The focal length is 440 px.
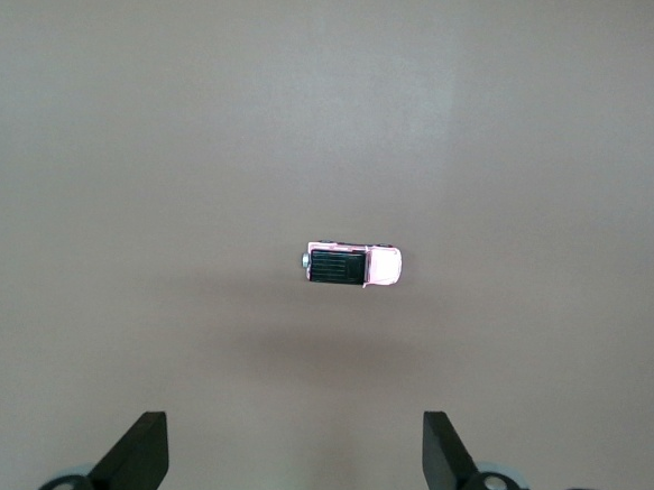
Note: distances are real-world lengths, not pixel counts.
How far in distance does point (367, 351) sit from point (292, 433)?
0.566 ft

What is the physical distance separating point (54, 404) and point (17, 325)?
0.433ft

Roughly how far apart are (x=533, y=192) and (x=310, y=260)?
0.31 metres

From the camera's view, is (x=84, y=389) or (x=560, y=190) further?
(x=84, y=389)

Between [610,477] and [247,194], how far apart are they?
67.8cm

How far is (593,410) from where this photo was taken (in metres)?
0.62

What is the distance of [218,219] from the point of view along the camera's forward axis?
59.3cm

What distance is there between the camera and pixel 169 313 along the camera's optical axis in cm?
61.8

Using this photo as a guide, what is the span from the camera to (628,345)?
60.6 cm

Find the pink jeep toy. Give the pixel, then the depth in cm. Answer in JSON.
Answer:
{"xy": [352, 265], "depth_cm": 57.1}

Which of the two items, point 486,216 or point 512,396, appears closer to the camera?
point 486,216

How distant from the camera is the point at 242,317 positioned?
617 millimetres

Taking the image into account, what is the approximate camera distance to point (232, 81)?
56.1cm

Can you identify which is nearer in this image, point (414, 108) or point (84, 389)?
point (414, 108)

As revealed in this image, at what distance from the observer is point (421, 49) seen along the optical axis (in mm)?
547

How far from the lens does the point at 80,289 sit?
2.021 ft

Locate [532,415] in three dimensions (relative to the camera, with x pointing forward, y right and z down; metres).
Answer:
(0.628, 0.301, 0.250)

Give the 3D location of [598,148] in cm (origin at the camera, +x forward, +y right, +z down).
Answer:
(56.3, 35.1, -12.5)
